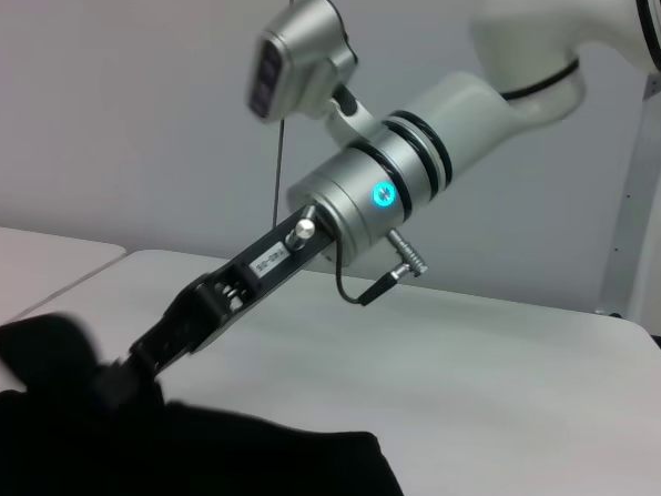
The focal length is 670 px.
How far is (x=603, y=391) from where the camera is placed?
0.556 metres

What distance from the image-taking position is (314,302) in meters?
0.689

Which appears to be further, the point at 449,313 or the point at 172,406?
the point at 449,313

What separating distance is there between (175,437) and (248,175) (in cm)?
41.0

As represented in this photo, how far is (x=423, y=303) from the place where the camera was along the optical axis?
0.717m

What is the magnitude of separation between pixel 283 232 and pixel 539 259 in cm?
45.5

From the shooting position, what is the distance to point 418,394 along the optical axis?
0.519 meters

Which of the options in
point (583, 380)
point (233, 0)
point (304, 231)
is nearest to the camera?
point (304, 231)

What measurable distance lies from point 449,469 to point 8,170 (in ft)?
2.097

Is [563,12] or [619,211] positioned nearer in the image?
[563,12]

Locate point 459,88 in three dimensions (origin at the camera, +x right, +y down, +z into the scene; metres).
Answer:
(0.080, -0.099, 0.422)

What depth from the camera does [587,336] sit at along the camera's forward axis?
0.668m

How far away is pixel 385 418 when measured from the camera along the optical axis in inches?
18.87

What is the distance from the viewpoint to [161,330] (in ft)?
1.273

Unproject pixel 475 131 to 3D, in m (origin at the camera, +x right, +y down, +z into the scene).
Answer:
(0.089, -0.071, 0.416)

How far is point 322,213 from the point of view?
386 mm

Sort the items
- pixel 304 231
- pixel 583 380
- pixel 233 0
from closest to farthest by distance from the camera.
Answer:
pixel 304 231 < pixel 583 380 < pixel 233 0

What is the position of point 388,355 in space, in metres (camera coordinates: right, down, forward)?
(0.050, 0.093, 0.582)

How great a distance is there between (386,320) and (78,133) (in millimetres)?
421

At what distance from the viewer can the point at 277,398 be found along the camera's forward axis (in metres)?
0.491

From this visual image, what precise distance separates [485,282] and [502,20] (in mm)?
407

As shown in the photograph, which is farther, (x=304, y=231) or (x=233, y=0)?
(x=233, y=0)

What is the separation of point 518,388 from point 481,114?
0.791 ft
